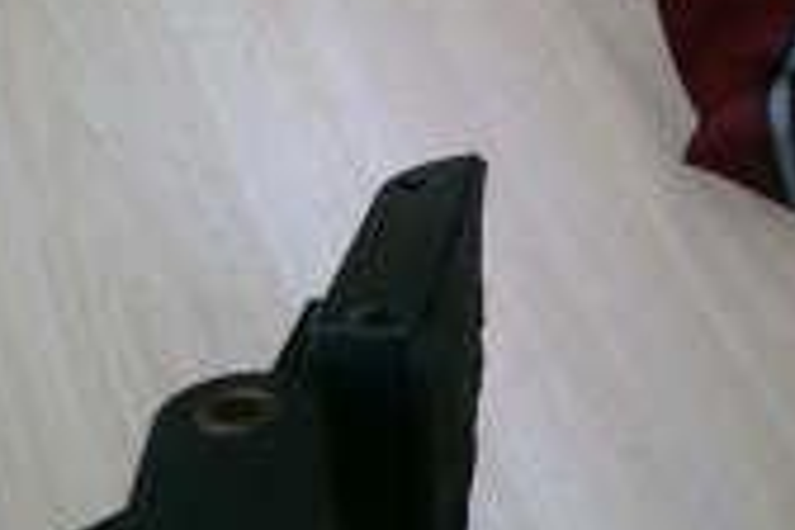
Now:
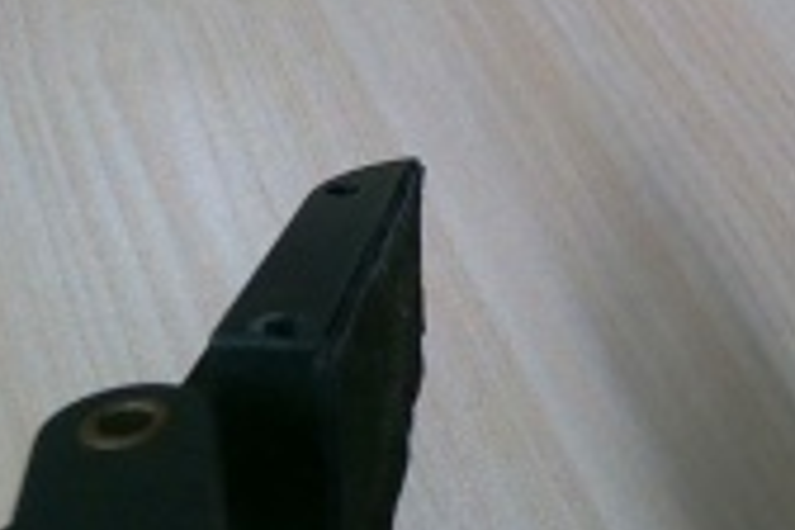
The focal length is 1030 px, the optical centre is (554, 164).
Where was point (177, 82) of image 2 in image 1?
[183, 330]
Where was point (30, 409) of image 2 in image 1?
out of view
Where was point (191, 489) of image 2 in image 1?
on the gripper
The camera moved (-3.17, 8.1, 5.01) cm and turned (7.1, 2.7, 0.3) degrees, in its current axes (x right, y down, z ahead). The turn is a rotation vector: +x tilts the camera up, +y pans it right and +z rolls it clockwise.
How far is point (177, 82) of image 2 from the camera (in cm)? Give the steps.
Same point in image 1: (183, 330)
Lens distortion: small
Corrected for the turn = (183, 330) rotated by (-7.1, -2.7, -0.3) degrees = (117, 471)
Parallax in y = 471 - 82 = 389 px
Pixels from centre = 471 - 164 = 307 px
Depth = (focal length * move down - pixels from centre * move ahead) / parallax = (1030 * 8.1 - 307 * 5.01) / 389 = (8343 - 1538.07) / 389 = 6804.93 / 389 = 17.5 cm
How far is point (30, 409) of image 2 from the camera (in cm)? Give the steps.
Same point in image 1: out of view, so can't triangulate
Depth by eye ~ 16.3 cm
